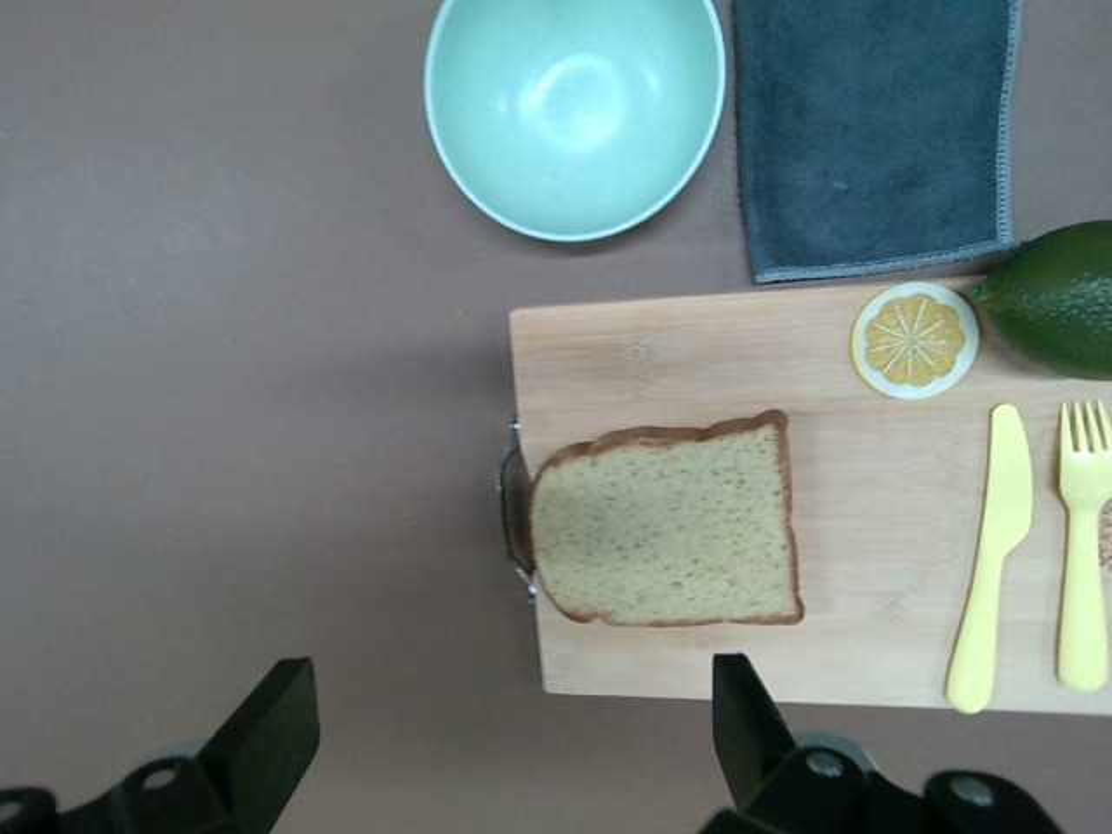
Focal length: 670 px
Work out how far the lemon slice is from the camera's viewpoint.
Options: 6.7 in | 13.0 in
13.0 in
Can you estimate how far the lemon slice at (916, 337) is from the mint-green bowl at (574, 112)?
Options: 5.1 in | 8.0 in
8.0 in
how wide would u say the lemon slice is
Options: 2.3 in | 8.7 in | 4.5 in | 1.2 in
2.3 in
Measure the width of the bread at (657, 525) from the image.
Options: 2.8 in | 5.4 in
5.4 in
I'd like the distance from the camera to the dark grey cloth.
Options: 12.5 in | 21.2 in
12.5 in
